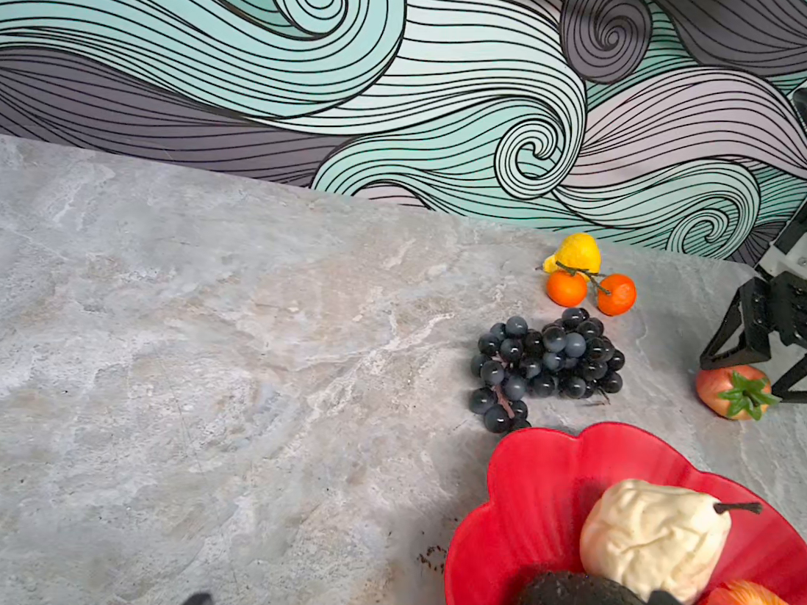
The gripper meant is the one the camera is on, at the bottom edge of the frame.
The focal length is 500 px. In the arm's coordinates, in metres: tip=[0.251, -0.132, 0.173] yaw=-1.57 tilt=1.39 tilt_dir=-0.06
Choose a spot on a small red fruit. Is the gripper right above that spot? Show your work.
Small red fruit: at (729, 394)
Spot straight below the gripper: below the image
Error right in the image ≈ 0.328 m
Error up in the image ≈ 0.275 m
Image right, in the arm's axes = (cos(yaw), sin(yaw)) = (cos(-1.57), sin(-1.57)) = (0.001, -1.000)
Image up, in the arm's axes = (-sin(yaw), cos(yaw)) = (1.000, 0.001)
Move = error right × image right + error up × image up = 0.328 × (0.001, -1.000) + 0.275 × (1.000, 0.001) = (0.275, -0.328) m
Target = tip + move = (0.251, -0.132) + (0.275, -0.328) = (0.526, -0.460) m
Distance to move = √(0.275² + (-0.328)²) = 0.428 m
Lined up (within 0.02 m)? 0.428 ≥ 0.02, so no
